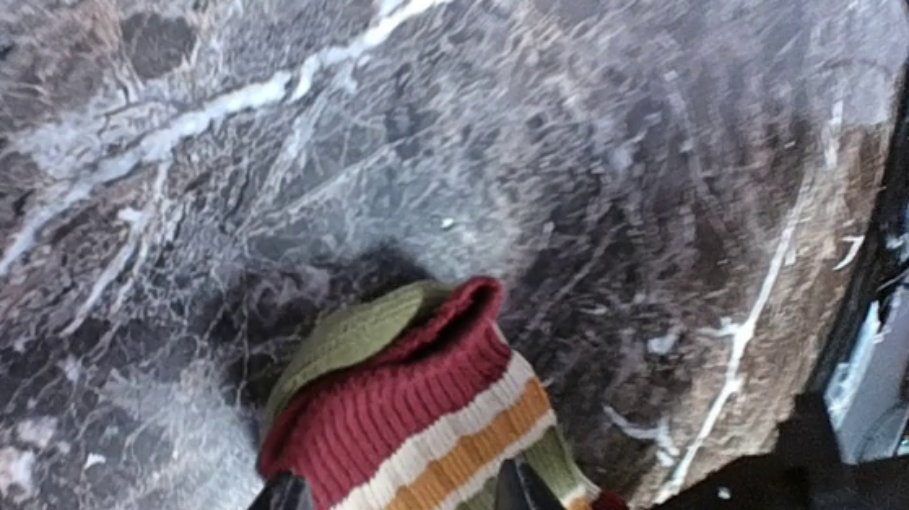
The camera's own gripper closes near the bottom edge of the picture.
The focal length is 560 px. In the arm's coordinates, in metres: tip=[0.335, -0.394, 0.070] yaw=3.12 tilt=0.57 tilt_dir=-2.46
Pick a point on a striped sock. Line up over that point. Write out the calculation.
Striped sock: at (402, 405)
Going straight down, the gripper lands at: (327, 405)
Gap right in the image ≈ 0.021 m
Gap up in the image ≈ -0.005 m
Image right, in the arm's axes = (cos(yaw), sin(yaw)) = (cos(3.12), sin(3.12)) = (-1.000, 0.022)
Image up, in the arm's axes = (-sin(yaw), cos(yaw)) = (-0.022, -1.000)
Move = gap right · image right + gap up · image up = 0.021 · (-1.000, 0.022) + (-0.005) · (-0.022, -1.000) = (-0.021, 0.005) m
New position = tip + move = (0.335, -0.394) + (-0.021, 0.005) = (0.314, -0.389) m
Length of the move = √((-0.021)² + 0.005²) = 0.022 m
Lined up before moving (within 0.02 m)? 0.022 ≥ 0.02, so no
